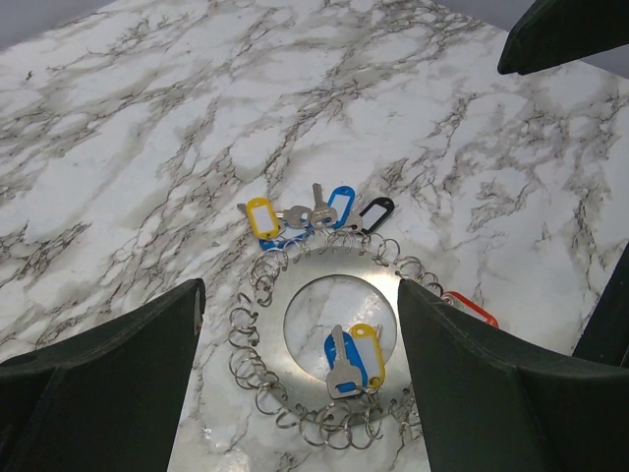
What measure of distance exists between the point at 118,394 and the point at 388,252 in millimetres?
270

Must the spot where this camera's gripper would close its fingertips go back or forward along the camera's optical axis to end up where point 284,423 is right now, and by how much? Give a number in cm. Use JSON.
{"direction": "forward", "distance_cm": 11.0}

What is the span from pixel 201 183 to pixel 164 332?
28.2cm

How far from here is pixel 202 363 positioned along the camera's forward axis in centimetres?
28.0

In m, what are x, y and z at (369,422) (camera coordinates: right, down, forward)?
(0.035, 0.122, 0.258)

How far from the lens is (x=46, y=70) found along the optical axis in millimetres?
467

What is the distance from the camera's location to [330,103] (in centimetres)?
43.8

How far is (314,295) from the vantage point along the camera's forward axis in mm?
311

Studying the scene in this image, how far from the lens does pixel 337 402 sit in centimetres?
26.4

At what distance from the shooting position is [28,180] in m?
0.37

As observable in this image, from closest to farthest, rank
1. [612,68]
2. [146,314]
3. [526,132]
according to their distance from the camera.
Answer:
[146,314], [526,132], [612,68]

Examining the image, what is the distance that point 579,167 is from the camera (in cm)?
38.9

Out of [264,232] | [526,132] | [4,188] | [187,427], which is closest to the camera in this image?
[187,427]

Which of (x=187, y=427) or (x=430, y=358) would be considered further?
(x=187, y=427)

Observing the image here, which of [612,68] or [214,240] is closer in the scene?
[214,240]

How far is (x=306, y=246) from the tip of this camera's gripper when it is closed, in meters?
0.19

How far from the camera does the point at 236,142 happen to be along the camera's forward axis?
15.88 inches

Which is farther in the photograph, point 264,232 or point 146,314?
point 264,232

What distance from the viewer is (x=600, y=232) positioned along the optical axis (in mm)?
347

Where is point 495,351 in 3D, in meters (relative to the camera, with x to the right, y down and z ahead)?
(0.037, 0.023, 0.080)

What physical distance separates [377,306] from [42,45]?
0.54 m

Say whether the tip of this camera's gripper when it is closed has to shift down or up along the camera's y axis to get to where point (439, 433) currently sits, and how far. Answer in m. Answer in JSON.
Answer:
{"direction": "down", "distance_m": 0.033}

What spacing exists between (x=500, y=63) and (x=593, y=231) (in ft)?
1.02

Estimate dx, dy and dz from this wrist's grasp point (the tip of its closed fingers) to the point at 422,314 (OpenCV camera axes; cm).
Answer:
(3.9, 0.4, -3.0)

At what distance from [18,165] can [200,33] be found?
0.28 m

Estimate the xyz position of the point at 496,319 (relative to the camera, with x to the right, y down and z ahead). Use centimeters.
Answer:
(14.1, 6.2, 30.1)

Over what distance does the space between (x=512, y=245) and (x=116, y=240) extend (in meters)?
0.35
